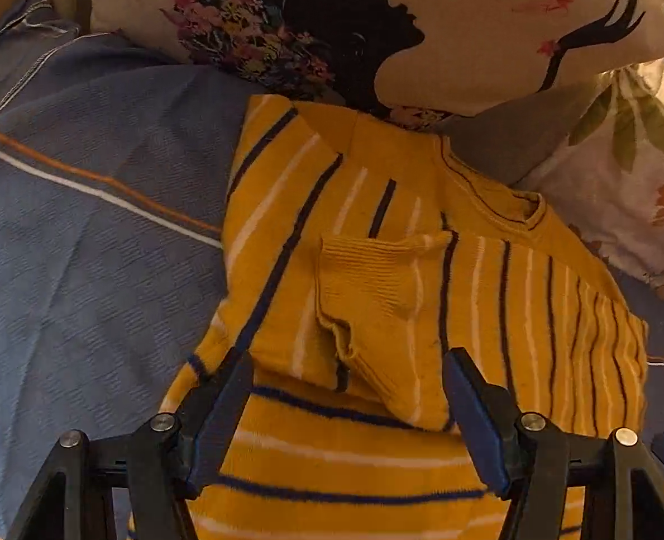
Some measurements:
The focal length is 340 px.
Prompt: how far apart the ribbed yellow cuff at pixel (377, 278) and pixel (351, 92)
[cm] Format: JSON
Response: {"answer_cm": 13.2}

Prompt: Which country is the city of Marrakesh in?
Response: Morocco

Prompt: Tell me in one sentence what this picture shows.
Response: A mustard-yellow sweater with dark and pale stripes lies partly folded on a blue cloth, with a two-fingered gripper reaching in from the bottom.

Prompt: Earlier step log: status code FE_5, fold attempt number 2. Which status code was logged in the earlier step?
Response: FE_5

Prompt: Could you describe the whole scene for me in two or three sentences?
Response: A yellow striped sweater lies on a textured blue cloth that has orange and white lines on it, with one sleeve folded across its front. Behind it are printed fabrics, one showing a dark silhouette of a face with flowers and another with a leafy pattern. Two dark gripper fingers reach in from the bottom of the view.

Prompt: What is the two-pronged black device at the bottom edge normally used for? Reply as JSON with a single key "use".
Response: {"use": "grasping and holding objects"}

